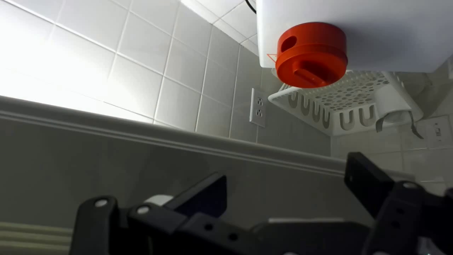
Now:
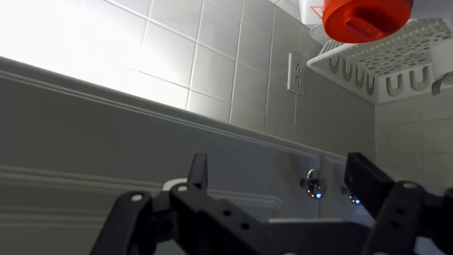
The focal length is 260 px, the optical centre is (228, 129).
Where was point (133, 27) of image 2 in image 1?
[101, 60]
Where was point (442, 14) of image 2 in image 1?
[375, 68]
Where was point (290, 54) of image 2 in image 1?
[253, 89]
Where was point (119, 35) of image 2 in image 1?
[86, 67]
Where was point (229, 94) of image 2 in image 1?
[193, 126]
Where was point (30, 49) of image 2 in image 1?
out of view
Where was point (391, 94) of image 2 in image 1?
[344, 128]
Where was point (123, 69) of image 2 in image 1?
[88, 99]
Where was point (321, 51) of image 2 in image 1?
[281, 88]
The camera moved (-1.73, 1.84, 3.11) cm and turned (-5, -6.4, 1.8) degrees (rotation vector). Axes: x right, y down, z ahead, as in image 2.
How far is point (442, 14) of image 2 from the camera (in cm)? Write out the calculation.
In image 1: (375, 68)
Lens distortion: small
With the camera's turn undone = (375, 68) rotated by (5, 6.4, -1.8) degrees = (418, 32)
Parallax in x = 418 - 442 = -24 px
Pixels from centre = 418 - 228 = 190 px
Depth = (focal length · move right - pixels from centre · move ahead) / parallax = (260 · (-1.73) - 190 · 3.11) / (-24) = (-449.8 - 590.9) / (-24) = -1040.7 / (-24) = 43.4 cm
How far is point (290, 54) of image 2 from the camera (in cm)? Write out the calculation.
In image 1: (253, 89)
Lens distortion: small
With the camera's turn undone = (253, 89) rotated by (5, 6.4, -1.8) degrees = (282, 63)
Parallax in y = 63 - 54 = 9 px, too small to triangulate
Depth by eye ≈ 74.0 cm
